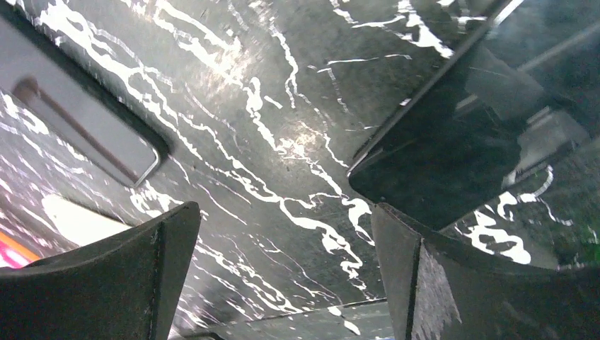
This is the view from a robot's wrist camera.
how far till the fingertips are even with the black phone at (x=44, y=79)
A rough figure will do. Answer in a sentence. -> In the gripper's forward direction, the gap from the tips to the black phone at (x=44, y=79) measures 0.11 meters.
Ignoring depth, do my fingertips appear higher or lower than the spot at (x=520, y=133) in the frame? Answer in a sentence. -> In the frame, the fingertips appear lower than the spot at (x=520, y=133).
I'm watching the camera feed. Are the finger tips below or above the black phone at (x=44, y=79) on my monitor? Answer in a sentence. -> The finger tips appear below the black phone at (x=44, y=79) in the frame.
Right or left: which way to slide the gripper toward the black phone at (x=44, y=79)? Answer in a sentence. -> To bring the tool in line with the black phone at (x=44, y=79), nudge it left.
